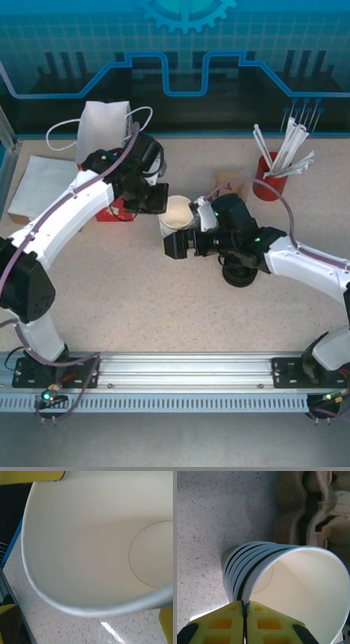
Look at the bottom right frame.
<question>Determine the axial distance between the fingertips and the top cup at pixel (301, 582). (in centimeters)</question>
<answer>5.3 centimeters</answer>
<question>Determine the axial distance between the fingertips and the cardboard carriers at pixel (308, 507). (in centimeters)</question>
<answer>13.3 centimeters</answer>
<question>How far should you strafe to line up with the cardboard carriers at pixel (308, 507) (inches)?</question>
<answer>Right 3.3 inches</answer>
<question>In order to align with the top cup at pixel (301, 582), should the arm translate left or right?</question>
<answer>Right</answer>
